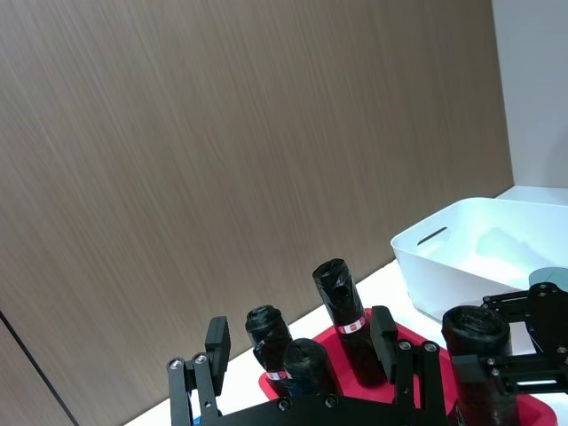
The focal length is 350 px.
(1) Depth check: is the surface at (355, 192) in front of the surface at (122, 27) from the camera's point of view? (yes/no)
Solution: no
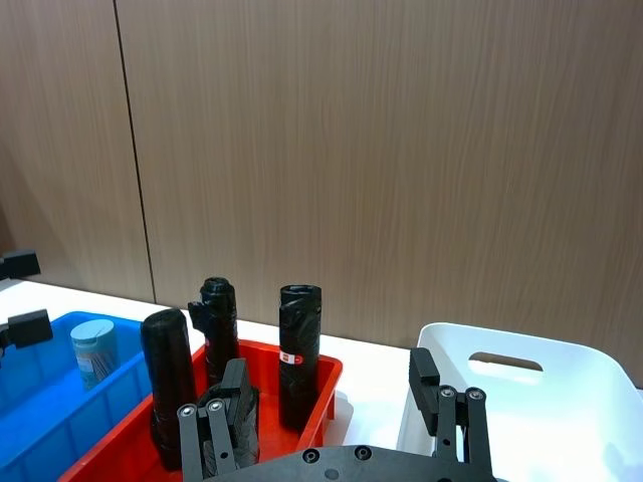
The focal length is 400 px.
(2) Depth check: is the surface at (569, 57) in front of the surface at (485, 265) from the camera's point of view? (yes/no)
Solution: yes
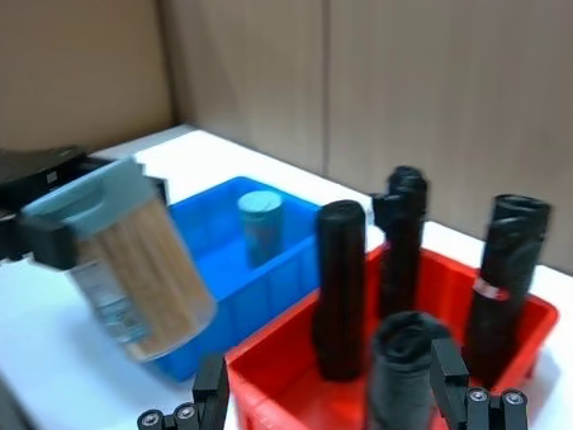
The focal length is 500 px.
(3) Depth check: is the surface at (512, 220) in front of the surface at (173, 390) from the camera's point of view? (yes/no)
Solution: yes
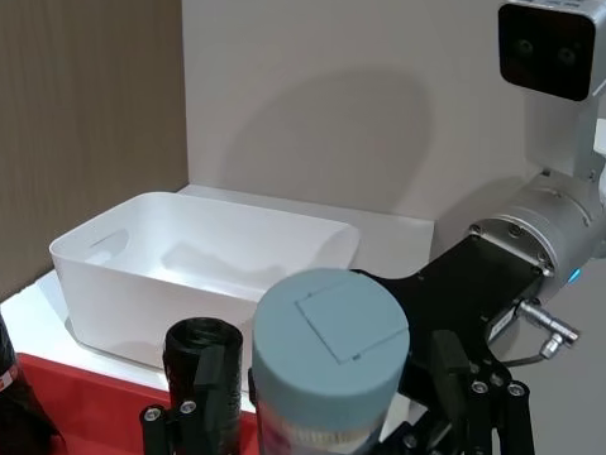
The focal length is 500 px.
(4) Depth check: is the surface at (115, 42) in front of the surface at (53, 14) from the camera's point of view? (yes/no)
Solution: no
